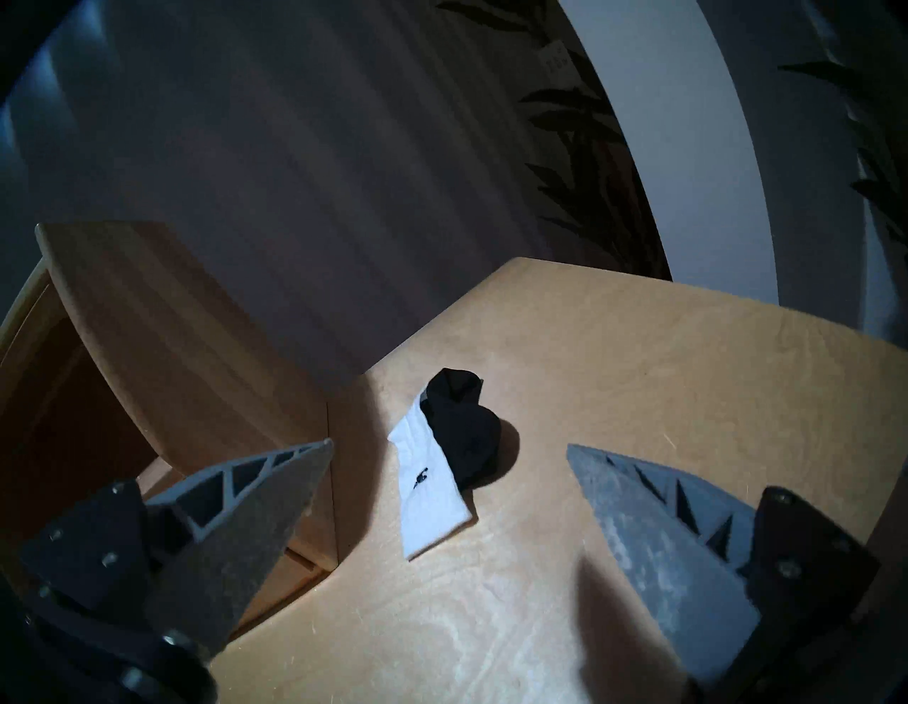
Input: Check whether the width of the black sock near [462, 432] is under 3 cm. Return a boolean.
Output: False
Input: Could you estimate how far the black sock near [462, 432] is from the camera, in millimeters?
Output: 305 mm
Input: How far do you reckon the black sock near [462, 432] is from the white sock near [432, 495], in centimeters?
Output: 5.9 cm
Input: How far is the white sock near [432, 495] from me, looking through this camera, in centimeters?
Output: 28.7 cm
